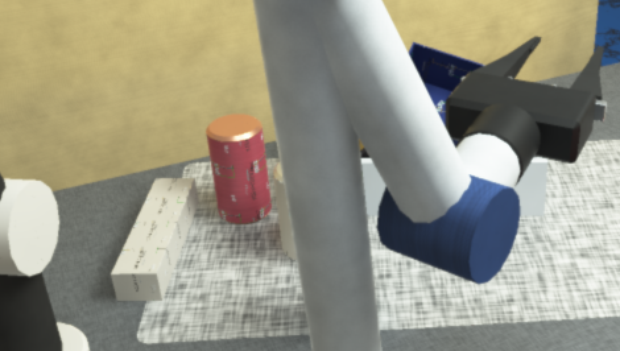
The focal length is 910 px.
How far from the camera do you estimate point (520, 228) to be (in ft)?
3.493

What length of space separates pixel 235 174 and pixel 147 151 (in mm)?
432

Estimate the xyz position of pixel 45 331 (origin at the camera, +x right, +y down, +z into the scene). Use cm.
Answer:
(-24.3, 14.4, 85.6)

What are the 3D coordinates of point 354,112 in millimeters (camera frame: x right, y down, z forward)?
(24, -34, 490)

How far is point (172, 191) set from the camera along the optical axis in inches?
44.41

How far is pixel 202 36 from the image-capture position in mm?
1418

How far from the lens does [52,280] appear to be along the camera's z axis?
105.4 centimetres

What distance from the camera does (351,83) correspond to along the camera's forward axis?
47.6 cm

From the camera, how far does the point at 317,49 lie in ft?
1.528

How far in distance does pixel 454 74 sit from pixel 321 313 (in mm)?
644

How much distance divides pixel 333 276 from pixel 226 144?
0.536 meters

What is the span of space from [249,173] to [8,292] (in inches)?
13.66

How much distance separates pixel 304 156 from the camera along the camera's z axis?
50.2 centimetres

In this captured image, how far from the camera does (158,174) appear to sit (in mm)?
1246
